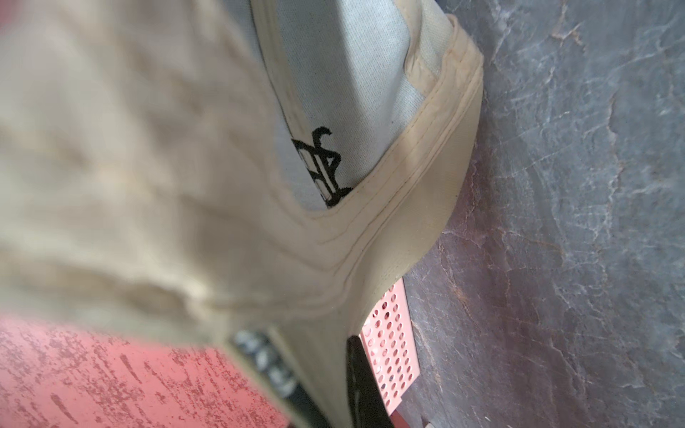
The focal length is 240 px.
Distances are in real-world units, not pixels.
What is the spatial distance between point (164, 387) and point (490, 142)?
24.46 inches

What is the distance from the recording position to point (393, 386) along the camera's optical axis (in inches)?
12.52

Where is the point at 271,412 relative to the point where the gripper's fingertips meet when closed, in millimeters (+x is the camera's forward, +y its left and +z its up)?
(486, 165, -401)

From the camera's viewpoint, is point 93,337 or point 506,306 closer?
point 506,306

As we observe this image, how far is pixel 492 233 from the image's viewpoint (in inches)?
7.15

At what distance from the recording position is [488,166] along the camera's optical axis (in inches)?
6.50

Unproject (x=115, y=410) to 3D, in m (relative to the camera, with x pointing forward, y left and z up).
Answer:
(0.412, 0.385, -0.319)

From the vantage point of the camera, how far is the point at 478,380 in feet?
0.845

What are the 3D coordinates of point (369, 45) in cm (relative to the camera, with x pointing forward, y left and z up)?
(12.4, -1.5, 8.0)

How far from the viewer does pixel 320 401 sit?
60mm

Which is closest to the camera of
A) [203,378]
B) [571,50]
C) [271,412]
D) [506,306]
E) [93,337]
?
[571,50]

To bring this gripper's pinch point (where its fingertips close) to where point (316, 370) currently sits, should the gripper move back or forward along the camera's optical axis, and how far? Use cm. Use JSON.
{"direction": "back", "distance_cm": 3.2}

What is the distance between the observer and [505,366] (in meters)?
0.220

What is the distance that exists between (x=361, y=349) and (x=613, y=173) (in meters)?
0.145

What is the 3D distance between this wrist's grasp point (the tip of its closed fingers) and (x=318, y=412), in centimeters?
3.7

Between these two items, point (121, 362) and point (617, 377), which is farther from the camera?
point (121, 362)

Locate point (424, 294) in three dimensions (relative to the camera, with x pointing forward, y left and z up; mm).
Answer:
(279, -97, -89)

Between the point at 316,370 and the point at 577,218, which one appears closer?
the point at 316,370

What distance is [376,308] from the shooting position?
27.8cm

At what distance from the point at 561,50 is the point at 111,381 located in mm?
663

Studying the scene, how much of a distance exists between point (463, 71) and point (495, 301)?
0.557ft

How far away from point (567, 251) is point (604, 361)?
0.072 metres

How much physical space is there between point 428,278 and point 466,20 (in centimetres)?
21.2

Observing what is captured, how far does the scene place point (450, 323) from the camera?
26.0 centimetres

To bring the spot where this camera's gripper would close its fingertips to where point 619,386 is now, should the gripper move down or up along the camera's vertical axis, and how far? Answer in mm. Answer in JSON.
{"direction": "down", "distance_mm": 51}

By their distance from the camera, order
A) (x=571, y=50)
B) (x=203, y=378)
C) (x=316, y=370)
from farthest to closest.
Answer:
(x=203, y=378) → (x=571, y=50) → (x=316, y=370)
